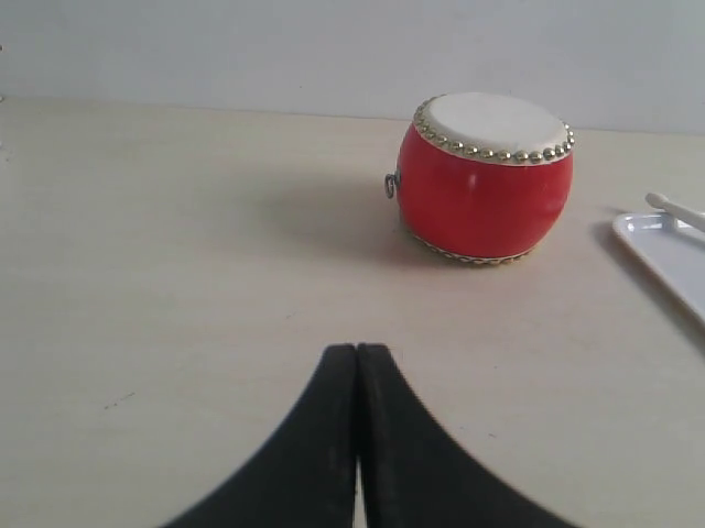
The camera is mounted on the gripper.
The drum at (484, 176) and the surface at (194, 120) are 0.380 metres apart.
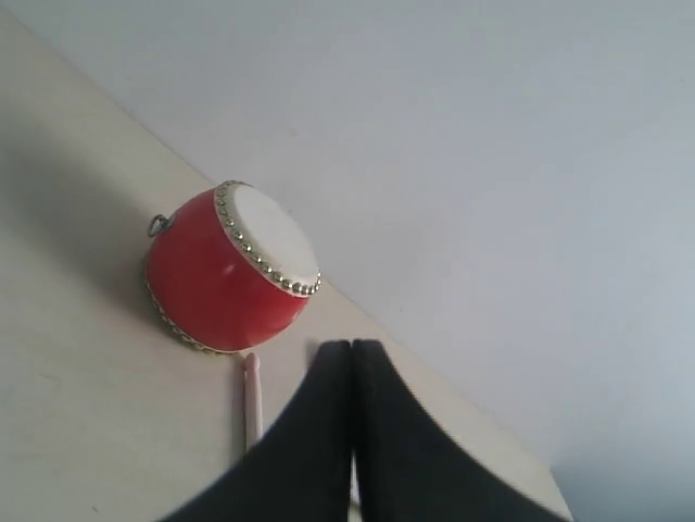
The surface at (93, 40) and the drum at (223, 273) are 0.349 metres apart.
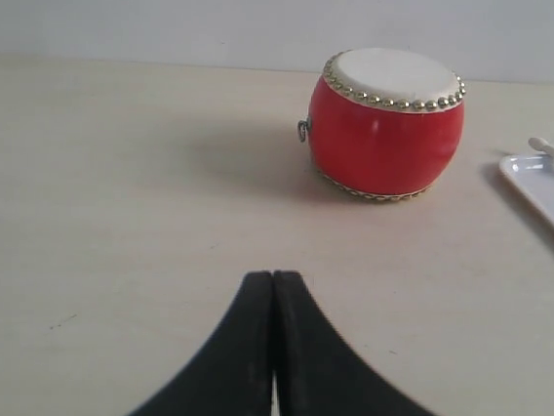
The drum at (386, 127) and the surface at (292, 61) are 0.313 metres apart.
